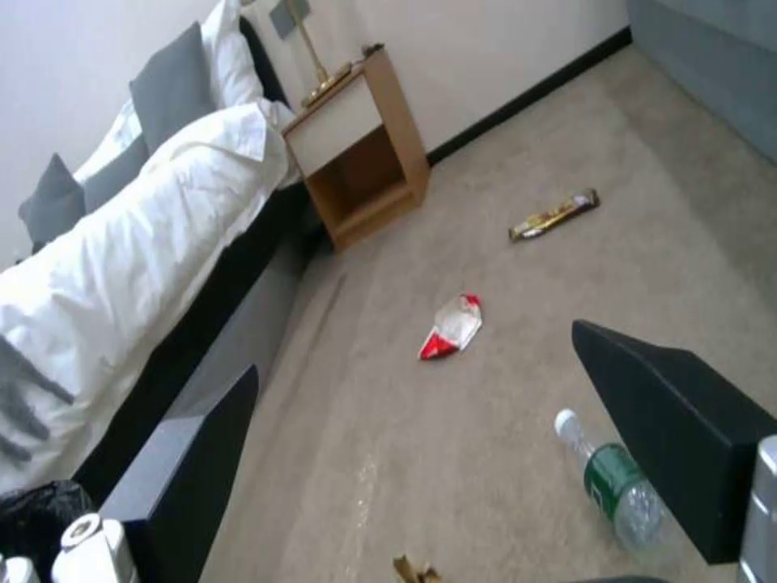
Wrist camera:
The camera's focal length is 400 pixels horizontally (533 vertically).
will need to grip the nightstand at (354, 124), how wide is it
Answer in cm. Don't use digits.
forty-seven centimetres

Work out how far the nightstand at (354, 124) is from the camera's viewpoint. Answer in cm. Don't use digits.
one hundred forty-four centimetres

